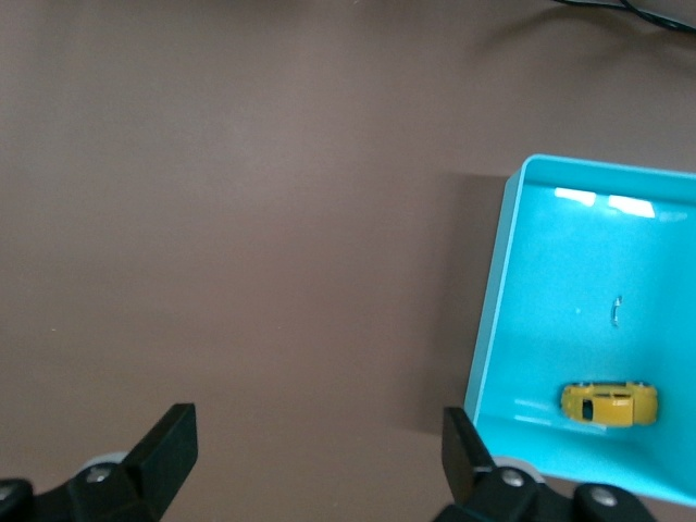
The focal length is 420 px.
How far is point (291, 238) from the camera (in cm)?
54.3
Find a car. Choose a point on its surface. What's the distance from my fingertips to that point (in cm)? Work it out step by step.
Where the fingertips would meet: at (322, 415), depth ≈ 16.4 cm
Car: at (610, 404), depth ≈ 47.3 cm
Ahead = object depth - fingertip depth = 47.3 - 16.4 = 30.9 cm
Right of the fingertips ≈ 30.6 cm
Down from the fingertips ≈ 10.1 cm
Straight-line distance = √(ahead² + right² + down²) = √(30.9² + 30.6² + 10.1²) = 44.6 cm
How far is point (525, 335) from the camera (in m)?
0.516
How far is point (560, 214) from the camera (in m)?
0.500
